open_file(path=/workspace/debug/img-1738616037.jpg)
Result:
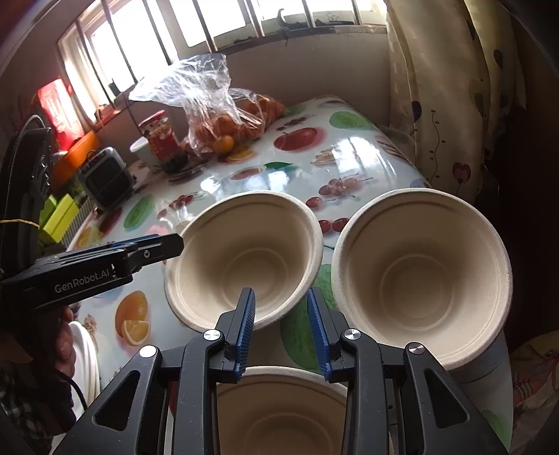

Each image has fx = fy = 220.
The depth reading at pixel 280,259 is twenty centimetres.
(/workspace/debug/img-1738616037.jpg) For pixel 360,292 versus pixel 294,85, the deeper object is pixel 294,85.
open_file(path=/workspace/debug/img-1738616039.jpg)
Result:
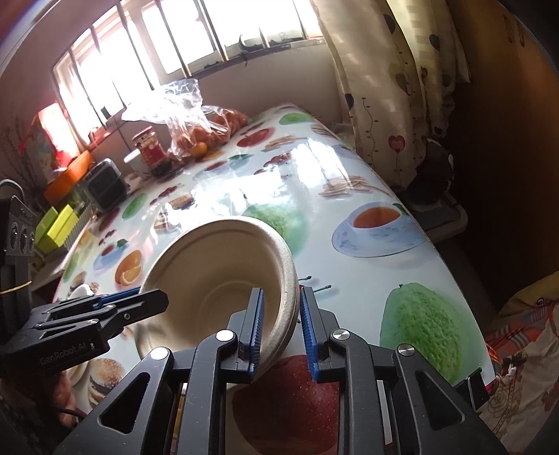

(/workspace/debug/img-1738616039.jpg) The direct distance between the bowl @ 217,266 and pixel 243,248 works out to three centimetres.
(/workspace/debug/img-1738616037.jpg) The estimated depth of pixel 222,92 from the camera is thirty-seven centimetres.
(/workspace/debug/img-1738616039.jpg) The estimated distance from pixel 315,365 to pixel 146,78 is ninety centimetres.
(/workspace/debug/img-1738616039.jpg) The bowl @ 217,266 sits eighteen centimetres from the camera.
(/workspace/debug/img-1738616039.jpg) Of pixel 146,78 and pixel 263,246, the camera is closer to pixel 263,246.
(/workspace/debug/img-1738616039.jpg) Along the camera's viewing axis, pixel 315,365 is seven centimetres out.
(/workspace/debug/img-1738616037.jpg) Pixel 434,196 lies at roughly thirteen centimetres from the camera.
